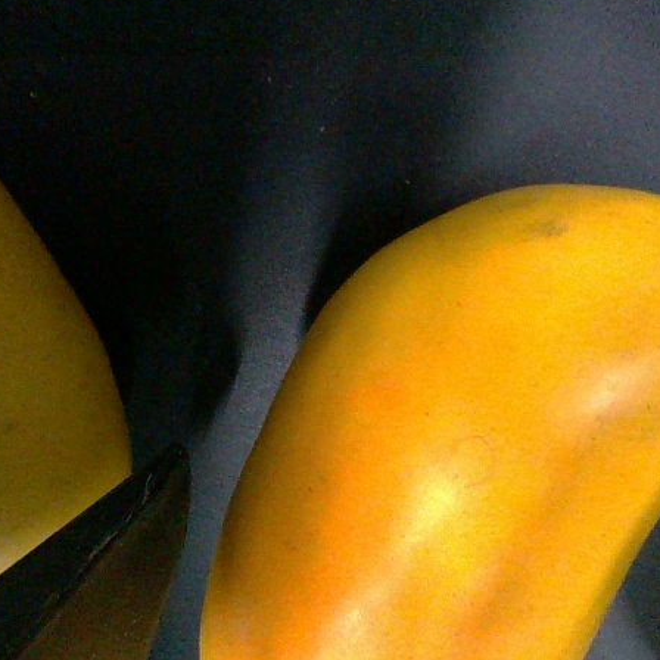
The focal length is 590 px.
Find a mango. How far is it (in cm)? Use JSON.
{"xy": [500, 450], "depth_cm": 6.8}
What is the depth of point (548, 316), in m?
0.068
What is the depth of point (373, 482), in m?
0.072
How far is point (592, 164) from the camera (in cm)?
10.3
